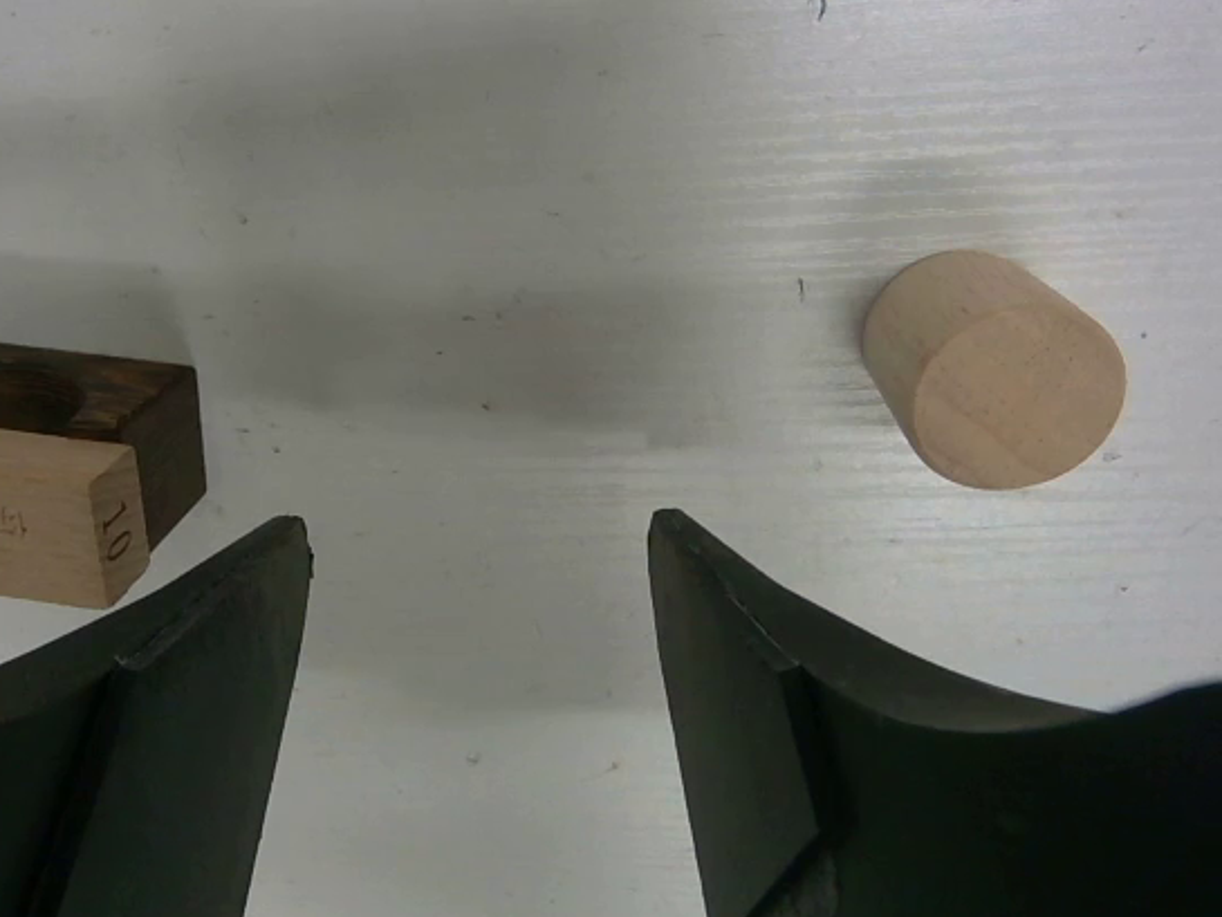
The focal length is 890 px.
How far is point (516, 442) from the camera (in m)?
0.169
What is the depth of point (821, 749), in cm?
6.7
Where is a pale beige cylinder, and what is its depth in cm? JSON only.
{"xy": [1001, 377], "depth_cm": 12.1}
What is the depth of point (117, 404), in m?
0.156
